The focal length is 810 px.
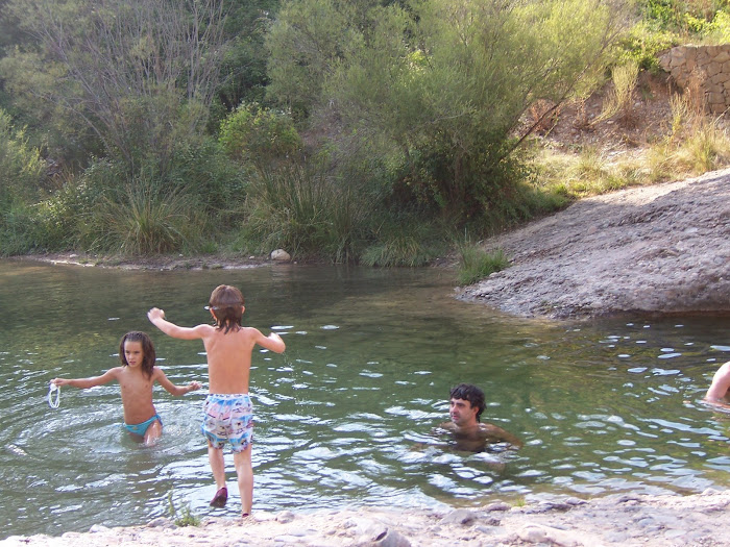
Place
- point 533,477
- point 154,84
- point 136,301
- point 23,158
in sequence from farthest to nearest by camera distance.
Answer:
point 23,158, point 154,84, point 136,301, point 533,477

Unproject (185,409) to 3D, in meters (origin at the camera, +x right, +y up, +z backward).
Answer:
(-1.59, -1.21, -7.16)

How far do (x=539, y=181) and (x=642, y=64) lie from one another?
6.36 metres

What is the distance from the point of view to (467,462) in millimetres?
5758

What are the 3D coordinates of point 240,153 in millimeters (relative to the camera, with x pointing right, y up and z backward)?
(-3063, 2948, -19891)

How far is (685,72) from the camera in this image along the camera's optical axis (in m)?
21.9

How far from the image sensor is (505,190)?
1788cm

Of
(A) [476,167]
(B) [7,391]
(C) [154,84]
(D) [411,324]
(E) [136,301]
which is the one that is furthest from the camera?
(C) [154,84]

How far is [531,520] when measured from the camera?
4383 mm

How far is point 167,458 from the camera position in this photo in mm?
6012

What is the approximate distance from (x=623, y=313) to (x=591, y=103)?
14.0 meters

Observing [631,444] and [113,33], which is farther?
[113,33]

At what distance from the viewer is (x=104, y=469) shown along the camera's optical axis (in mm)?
5840

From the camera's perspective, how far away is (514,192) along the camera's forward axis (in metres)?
17.9

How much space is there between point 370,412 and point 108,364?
3.39 m

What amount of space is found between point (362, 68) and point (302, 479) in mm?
12327

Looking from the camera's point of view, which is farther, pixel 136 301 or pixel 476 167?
pixel 476 167

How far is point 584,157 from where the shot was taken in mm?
19516

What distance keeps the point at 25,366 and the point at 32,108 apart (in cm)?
2240

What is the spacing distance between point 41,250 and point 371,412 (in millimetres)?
17467

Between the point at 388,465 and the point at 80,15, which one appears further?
the point at 80,15

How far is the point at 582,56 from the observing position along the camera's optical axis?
16.8 metres

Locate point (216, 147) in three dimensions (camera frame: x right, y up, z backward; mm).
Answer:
(-4080, 3465, -22219)
